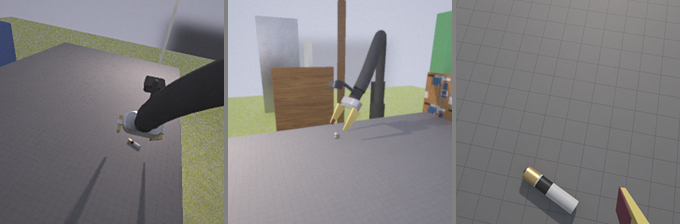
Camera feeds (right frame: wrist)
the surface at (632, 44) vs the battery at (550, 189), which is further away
I'd go with the surface at (632, 44).
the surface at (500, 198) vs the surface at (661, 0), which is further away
I'd go with the surface at (661, 0).
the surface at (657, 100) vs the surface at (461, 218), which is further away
I'd go with the surface at (657, 100).
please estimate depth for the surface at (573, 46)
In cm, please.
22.6 cm or so.
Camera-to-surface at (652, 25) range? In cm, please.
Roughly 23.3 cm.
